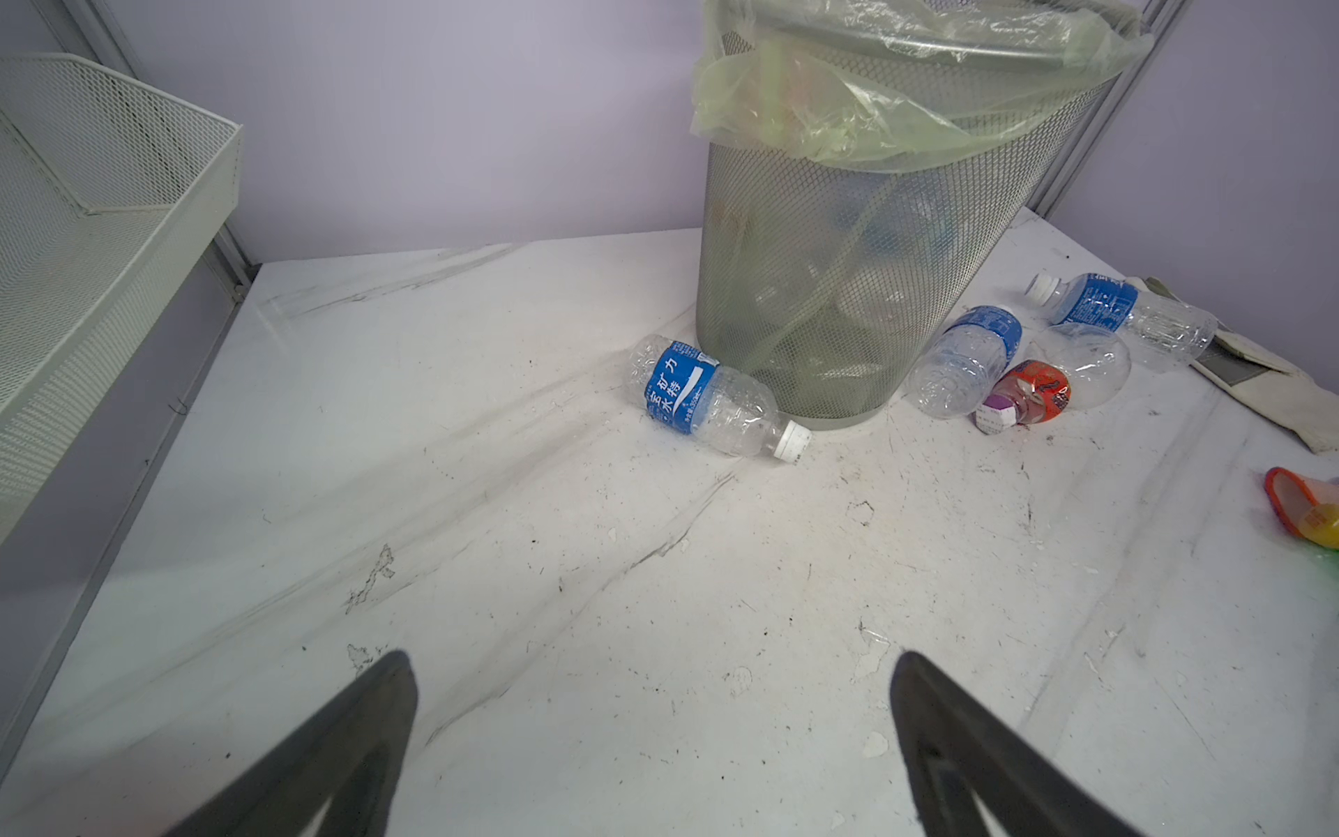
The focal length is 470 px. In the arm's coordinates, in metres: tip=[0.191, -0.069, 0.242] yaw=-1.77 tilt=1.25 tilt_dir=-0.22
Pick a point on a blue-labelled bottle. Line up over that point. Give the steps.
Blue-labelled bottle: at (715, 399)
Going straight down, the gripper lands at: (627, 828)
Gap right in the image ≈ 0.061 m
Gap up in the image ≈ 0.248 m
Image right, in the arm's axes = (cos(yaw), sin(yaw)) = (cos(-1.77), sin(-1.77)) = (-0.198, -0.980)
Image up, in the arm's axes = (-sin(yaw), cos(yaw)) = (0.980, -0.198)
Move = gap right × image right + gap up × image up = 0.061 × (-0.198, -0.980) + 0.248 × (0.980, -0.198) = (0.231, -0.109) m
Target = tip + move = (0.191, -0.069) + (0.231, -0.109) = (0.422, -0.178) m
Distance to move = √(0.231² + (-0.109)²) = 0.255 m
Already lined up (within 0.02 m)? 0.255 ≥ 0.02, so no
